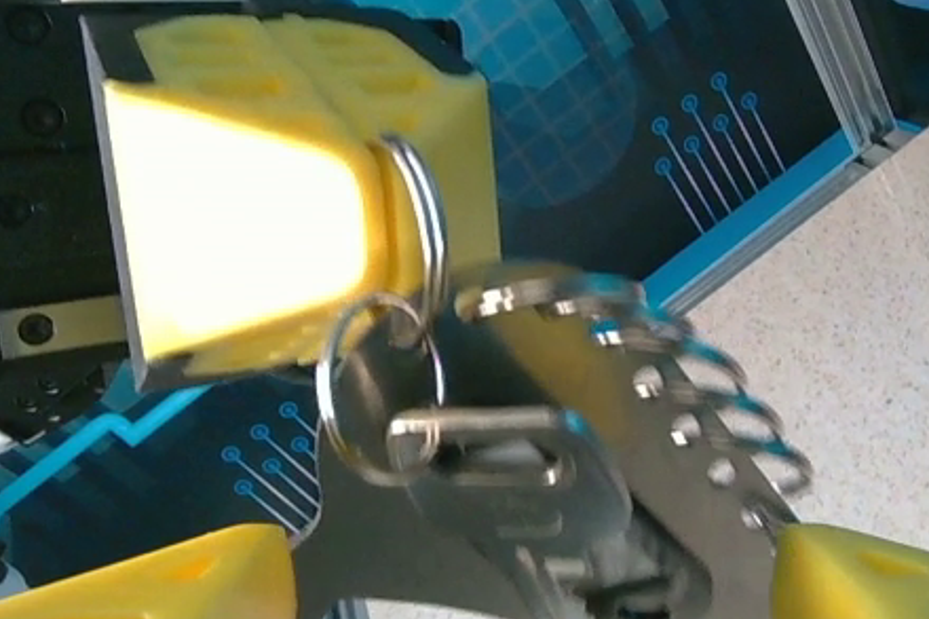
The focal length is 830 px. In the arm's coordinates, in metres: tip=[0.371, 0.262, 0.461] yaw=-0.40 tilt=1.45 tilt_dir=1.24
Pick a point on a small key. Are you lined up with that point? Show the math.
Small key: pixel (512, 472)
Where the gripper would land if lowered straight down: (530, 565)
Error right in the image ~ 0.004 m
Error up in the image ~ 0.003 m
Image right, in the arm's axes = (cos(yaw), sin(yaw)) = (cos(-0.40), sin(-0.40)) = (0.921, -0.389)
Image up, in the arm's axes = (-sin(yaw), cos(yaw)) = (0.389, 0.921)
Move = error right * image right + error up * image up = 0.004 * (0.921, -0.389) + 0.003 * (0.389, 0.921) = (0.005, 0.001) m
Target = tip + move = (0.371, 0.262) + (0.005, 0.001) = (0.376, 0.263) m
Distance to move = sqrt(0.005**2 + 0.001**2) = 0.005 m
Lined up (within 0.02 m)? 0.005 < 0.02, so yes
